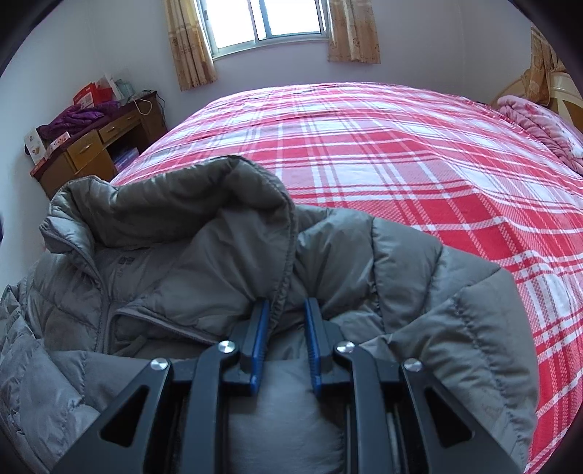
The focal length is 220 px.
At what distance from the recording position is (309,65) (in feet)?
4.287

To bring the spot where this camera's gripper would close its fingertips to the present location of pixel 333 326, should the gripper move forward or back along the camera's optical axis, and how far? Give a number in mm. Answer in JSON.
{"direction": "back", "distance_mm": 40}

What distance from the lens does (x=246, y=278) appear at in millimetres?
110

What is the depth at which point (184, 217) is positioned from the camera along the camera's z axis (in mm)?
135

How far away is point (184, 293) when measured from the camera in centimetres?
11.2

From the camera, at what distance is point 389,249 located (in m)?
0.110

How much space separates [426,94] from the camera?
2.014ft

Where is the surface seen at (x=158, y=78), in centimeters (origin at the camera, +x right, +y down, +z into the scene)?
(-111.3, -150.7, 130.5)

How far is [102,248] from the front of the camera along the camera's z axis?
0.151 meters

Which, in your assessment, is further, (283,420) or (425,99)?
(425,99)

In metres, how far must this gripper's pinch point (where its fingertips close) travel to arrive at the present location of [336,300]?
0.036

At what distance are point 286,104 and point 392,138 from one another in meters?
0.352

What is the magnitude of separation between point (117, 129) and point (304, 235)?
1747 millimetres

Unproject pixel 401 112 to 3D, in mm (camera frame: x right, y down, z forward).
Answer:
(256, -299, 372)

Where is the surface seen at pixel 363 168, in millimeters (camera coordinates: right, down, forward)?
(83, -85, 215)

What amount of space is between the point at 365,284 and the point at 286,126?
333 millimetres

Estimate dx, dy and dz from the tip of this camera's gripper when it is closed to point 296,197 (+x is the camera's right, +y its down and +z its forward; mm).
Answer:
(10, -82, 65)

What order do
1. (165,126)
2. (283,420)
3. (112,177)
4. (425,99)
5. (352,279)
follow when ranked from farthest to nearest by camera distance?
(165,126) > (112,177) > (425,99) > (352,279) > (283,420)

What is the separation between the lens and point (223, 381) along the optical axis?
63 mm

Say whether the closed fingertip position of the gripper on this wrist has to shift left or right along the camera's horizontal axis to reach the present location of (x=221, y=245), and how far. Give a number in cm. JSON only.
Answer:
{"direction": "left", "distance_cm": 3.5}

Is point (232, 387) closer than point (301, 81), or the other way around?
point (232, 387)

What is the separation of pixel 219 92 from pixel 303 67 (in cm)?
71.8

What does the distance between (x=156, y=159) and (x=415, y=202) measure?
16.96 inches

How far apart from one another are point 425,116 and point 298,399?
547 millimetres

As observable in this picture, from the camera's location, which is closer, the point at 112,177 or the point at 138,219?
the point at 138,219

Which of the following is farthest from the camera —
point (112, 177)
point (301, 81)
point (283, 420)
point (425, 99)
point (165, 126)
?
point (165, 126)

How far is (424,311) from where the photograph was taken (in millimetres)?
90
